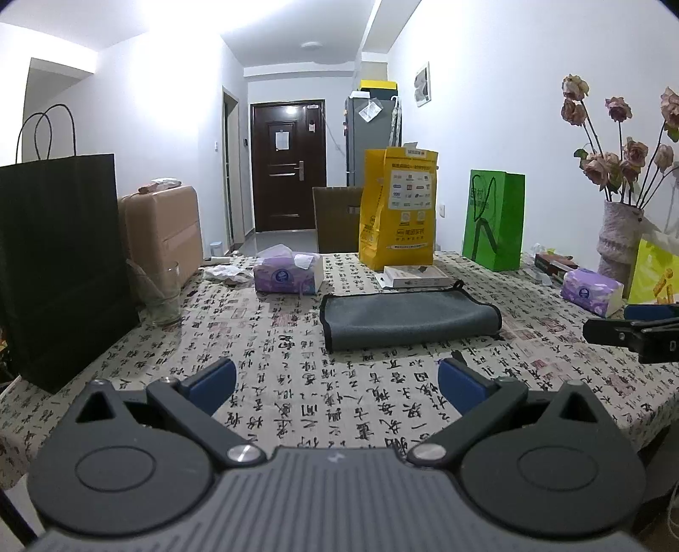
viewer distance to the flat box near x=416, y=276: 27in.
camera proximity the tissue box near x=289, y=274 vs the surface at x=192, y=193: The tissue box near x=289, y=274.
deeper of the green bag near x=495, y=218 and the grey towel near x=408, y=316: The green bag.
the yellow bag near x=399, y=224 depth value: 29in.
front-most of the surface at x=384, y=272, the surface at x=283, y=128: The surface at x=384, y=272.
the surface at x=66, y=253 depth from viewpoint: 13in.
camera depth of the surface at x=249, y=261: 35in.
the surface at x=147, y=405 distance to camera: 3in.
